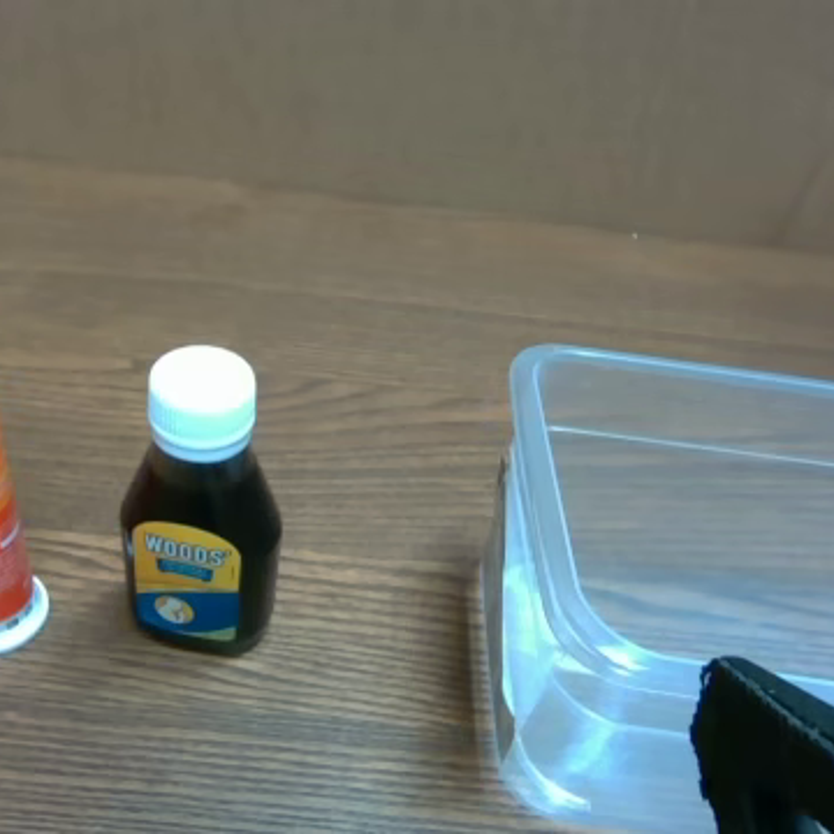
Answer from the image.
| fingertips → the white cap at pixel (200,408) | 11.8 cm. |
